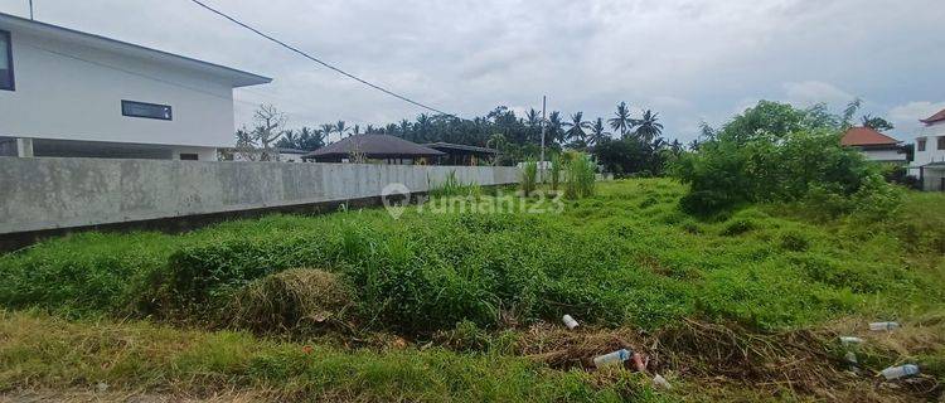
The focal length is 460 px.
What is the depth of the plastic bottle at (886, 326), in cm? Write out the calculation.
Endpoints: (868, 326), (900, 325)
True size ≈ 21.6 cm
Size in the image = √((900 − 868)² + (326 − 325)²) = 32 px
Distance from the camera = focal length × true size / size in the image = 460 × 21.6 / 32 = 310.5 cm
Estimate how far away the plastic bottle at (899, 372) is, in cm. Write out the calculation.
Endpoints: (880, 374), (919, 368)
True size ≈ 22.3 cm
Size in the image = √((919 − 880)² + (374 − 368)²) = 39 px
Distance from the camera = focal length × true size / size in the image = 460 × 22.3 / 39 = 263.0 cm
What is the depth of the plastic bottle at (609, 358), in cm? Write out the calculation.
Endpoints: (593, 364), (631, 353)
True size ≈ 22.9 cm
Size in the image = √((631 − 593)² + (364 − 353)²) = 40 px
Distance from the camera = focal length × true size / size in the image = 460 × 22.9 / 40 = 263.4 cm
